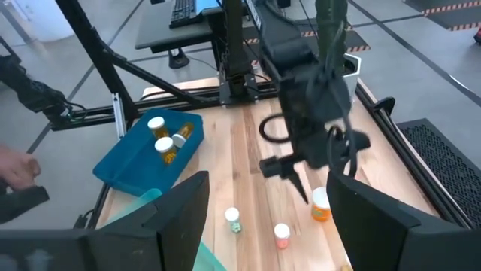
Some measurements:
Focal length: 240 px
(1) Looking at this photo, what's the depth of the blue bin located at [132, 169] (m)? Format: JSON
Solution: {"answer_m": 0.667}
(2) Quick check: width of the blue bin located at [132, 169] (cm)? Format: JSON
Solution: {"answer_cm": 26.7}
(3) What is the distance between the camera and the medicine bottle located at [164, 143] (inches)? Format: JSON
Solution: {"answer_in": 24.5}
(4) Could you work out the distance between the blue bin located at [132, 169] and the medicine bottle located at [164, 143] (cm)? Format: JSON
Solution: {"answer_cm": 13.3}
